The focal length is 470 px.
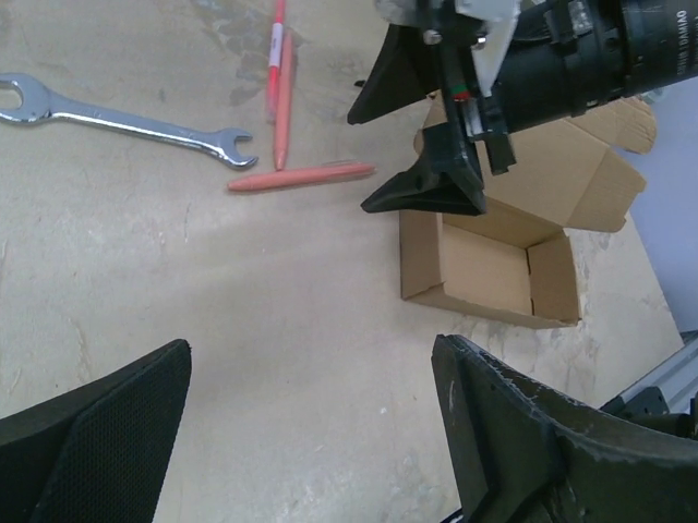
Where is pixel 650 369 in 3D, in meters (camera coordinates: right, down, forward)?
(0.383, 0.138, 0.593)

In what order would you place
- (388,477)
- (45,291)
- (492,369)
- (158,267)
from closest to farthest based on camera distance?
(492,369), (45,291), (158,267), (388,477)

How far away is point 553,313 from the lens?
47.7 cm

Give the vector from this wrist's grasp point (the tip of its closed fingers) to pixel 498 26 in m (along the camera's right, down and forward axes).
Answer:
(0.067, -0.116, 0.031)

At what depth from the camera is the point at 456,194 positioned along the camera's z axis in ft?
0.909

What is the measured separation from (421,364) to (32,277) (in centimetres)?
29.0

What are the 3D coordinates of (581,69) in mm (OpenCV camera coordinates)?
(106, -88, 214)

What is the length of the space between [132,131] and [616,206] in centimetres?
43.7

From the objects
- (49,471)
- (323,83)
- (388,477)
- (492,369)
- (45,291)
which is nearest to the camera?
(49,471)

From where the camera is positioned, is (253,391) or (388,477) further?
(388,477)

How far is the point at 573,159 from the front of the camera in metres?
0.451

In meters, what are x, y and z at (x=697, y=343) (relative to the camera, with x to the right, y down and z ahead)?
(0.503, 0.119, 0.673)

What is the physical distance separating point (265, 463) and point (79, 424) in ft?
0.799

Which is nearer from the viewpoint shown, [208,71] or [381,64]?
[381,64]

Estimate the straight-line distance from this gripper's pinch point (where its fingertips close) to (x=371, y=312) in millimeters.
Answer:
241

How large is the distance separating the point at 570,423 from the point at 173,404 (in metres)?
0.102

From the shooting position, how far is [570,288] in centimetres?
46.7

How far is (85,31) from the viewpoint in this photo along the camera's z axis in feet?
1.074

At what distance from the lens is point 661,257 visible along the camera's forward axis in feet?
2.341

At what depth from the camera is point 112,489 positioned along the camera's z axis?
0.097m

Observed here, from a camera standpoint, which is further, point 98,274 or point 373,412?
point 373,412

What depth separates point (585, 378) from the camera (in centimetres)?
51.6

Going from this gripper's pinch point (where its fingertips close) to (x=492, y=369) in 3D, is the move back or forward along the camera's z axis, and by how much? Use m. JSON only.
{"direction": "back", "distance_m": 0.034}

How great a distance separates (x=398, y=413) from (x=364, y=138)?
0.248 metres

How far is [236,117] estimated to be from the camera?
37.3 centimetres

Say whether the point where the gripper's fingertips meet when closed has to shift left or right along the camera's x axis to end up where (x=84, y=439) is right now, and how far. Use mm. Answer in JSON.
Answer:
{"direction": "left", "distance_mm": 41}

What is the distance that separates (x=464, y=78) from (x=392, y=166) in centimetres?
24.6
